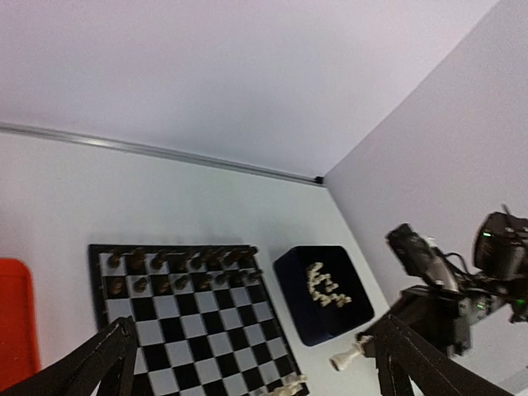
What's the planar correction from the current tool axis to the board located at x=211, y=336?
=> 61mm left, 237mm down
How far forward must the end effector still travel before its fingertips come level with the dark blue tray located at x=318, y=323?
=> 230mm
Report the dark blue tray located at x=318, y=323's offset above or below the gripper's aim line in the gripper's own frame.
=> 292mm down
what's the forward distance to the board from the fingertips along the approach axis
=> 167mm
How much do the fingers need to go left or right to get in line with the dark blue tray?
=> 102mm right
